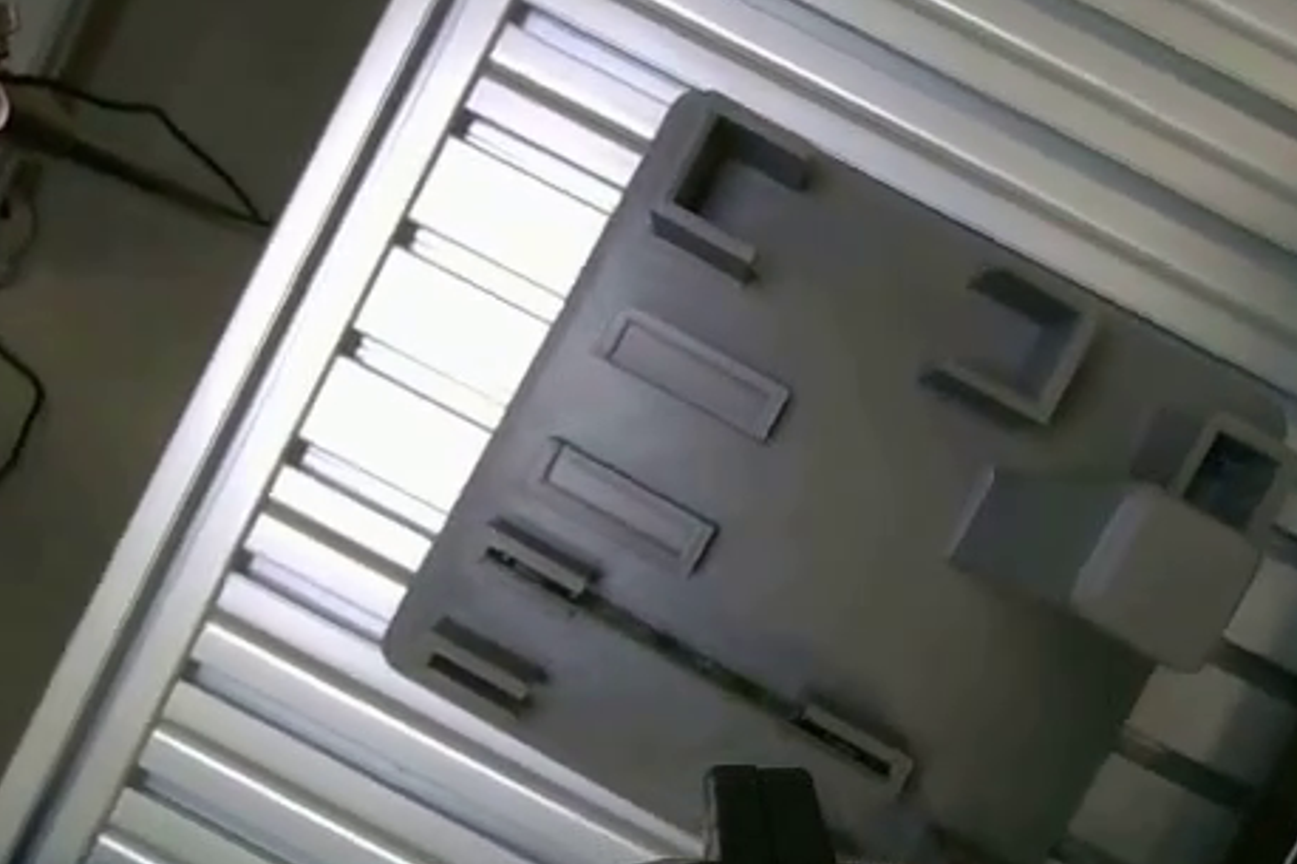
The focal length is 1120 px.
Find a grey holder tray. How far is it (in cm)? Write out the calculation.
Position in the image: (842, 497)
Endpoints: (533, 368), (1136, 695)
Span in pixels = sqrt((1136 - 533)^2 + (695 - 368)^2) = 686 px
Real span: about 21.6 cm
Depth = focal length * real span / span in pixels = 1120 * 21.6 / 686 = 35.3 cm
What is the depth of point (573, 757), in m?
0.352
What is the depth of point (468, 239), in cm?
35.8
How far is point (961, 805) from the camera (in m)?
0.350
